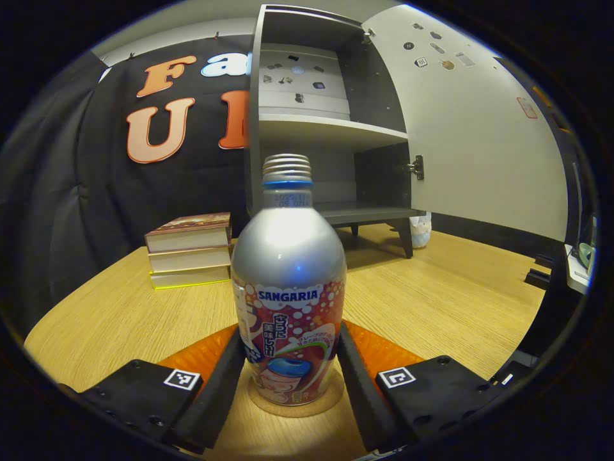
Give me the depth of the grey cabinet @ (328, 128). Answer: 0.352 m
Check whether the distance from the camera to the silver bottle @ (288, 282) exceeds 0.04 m. Reply YES or NO. Answer: YES
So how far away from us is the spot at pixel (280, 192) in this picture? Answer: 0.101 m
Camera distance of the spot at pixel (263, 352)? Answer: 0.094 m
depth check: the spot at pixel (397, 114) beyond the spot at pixel (260, 352)? Reply YES or NO. Answer: YES
Relative to the camera, is the spot at pixel (418, 276) nearer than the spot at pixel (366, 179)? Reply YES or NO. Answer: YES
What is the Euclidean distance between the grey cabinet @ (328, 128) and the silver bottle @ (288, 282)? Answer: 0.369 m
